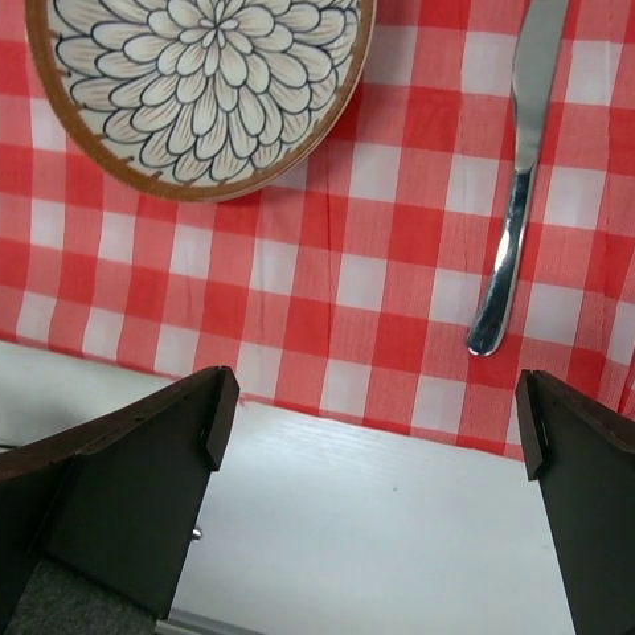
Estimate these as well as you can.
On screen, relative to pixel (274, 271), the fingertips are lower.
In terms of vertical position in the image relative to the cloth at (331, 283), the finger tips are further down.
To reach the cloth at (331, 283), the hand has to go left.
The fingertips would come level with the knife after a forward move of 198 millimeters.
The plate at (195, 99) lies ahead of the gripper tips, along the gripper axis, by 215 millimeters.
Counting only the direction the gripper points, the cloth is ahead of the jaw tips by 133 millimeters.
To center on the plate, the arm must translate left.
